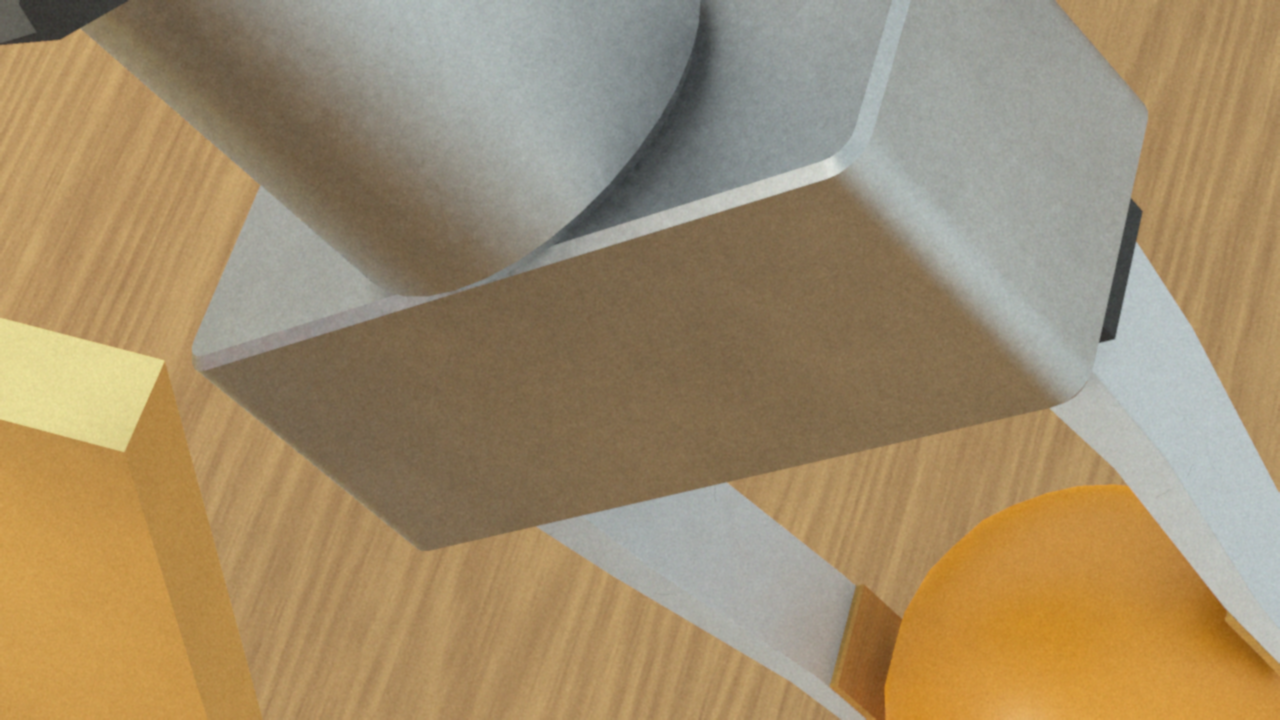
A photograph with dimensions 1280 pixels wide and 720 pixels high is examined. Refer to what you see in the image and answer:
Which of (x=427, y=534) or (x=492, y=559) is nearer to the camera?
(x=427, y=534)

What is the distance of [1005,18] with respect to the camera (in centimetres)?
40.4

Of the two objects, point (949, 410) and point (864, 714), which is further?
point (864, 714)

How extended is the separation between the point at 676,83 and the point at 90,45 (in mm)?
1498

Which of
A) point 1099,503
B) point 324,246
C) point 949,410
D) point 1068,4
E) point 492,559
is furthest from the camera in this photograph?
point 1068,4

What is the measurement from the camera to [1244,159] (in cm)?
180.4

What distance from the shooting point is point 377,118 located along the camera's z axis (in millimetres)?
387

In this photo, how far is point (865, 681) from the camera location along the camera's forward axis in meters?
0.52

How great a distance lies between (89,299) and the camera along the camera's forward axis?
5.759 feet

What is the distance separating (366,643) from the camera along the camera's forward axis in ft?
5.38

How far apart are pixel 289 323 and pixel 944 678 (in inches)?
4.97

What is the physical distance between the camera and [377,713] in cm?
161.7

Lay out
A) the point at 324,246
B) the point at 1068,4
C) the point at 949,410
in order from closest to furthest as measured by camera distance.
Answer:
the point at 949,410
the point at 324,246
the point at 1068,4

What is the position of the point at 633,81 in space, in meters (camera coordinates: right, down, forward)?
(-0.001, -0.037, 0.399)

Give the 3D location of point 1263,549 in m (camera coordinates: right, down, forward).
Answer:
(0.097, 0.030, 0.465)

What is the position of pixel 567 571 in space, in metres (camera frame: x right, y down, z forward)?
(-0.040, 0.118, 1.661)

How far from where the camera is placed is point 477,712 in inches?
63.66

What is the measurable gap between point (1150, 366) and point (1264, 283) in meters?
1.36

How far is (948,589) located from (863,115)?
142mm

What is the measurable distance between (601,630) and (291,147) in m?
1.26

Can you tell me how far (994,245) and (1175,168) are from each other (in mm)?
1441

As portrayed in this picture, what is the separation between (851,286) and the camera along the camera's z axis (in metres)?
0.39

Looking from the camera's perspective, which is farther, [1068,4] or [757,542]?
[1068,4]
